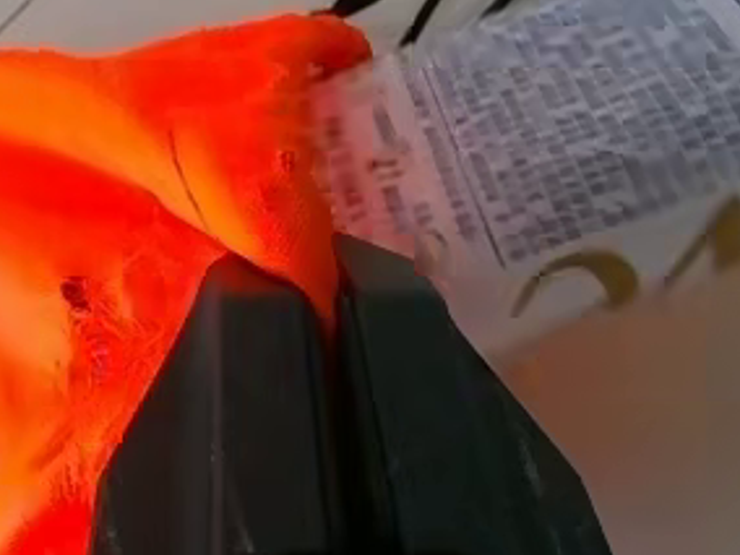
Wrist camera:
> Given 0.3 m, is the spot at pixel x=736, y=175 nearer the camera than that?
Yep.
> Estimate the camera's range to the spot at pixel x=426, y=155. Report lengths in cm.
12.2 cm.
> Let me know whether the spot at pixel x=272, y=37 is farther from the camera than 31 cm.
Nope.
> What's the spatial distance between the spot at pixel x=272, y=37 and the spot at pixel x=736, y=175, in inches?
2.2 in.
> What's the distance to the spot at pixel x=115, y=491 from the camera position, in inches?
2.6 in.
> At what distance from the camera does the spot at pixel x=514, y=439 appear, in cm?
7.1 cm.
